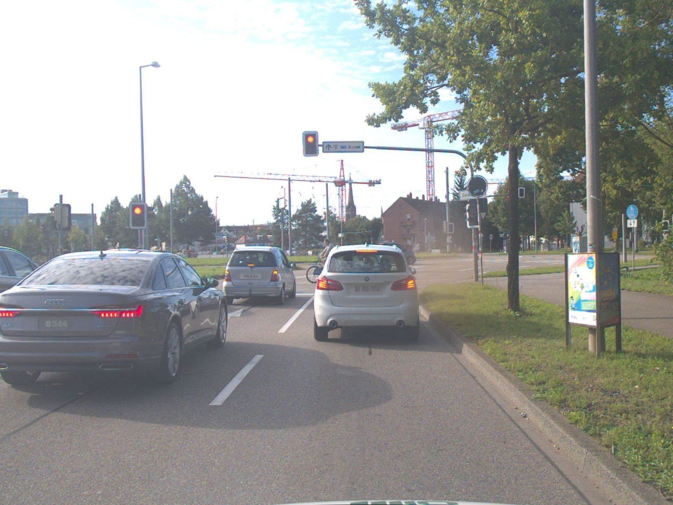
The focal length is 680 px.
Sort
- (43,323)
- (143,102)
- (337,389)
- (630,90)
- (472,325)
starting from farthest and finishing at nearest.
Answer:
1. (143,102)
2. (472,325)
3. (630,90)
4. (337,389)
5. (43,323)

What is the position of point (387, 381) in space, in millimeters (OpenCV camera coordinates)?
(592, 1416, 7850)

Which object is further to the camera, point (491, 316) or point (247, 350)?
point (491, 316)

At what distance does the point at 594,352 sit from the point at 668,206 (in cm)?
899

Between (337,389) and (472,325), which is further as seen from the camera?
(472,325)

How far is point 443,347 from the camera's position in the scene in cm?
1055

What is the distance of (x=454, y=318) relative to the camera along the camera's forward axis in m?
12.8

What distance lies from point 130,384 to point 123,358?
29 cm

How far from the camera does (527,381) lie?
6.95 metres

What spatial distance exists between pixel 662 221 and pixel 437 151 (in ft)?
44.6

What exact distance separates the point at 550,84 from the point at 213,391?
7.81 metres

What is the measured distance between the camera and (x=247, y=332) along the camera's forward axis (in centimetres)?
1271

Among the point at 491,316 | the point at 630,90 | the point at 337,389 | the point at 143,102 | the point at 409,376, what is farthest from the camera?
the point at 143,102

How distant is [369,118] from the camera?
1454cm

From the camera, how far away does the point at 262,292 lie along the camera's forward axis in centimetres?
1844

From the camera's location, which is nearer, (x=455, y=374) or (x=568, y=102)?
(x=455, y=374)

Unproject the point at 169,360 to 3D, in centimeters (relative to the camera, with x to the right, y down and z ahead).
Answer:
(-183, 113, 756)

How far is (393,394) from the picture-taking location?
717 centimetres

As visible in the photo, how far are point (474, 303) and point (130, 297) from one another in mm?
10253

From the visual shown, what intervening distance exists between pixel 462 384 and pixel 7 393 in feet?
15.7

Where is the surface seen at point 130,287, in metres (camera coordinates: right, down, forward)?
(-2.06, 0.33, 6.92)

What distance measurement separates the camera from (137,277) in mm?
7069

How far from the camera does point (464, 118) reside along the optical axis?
12.4m
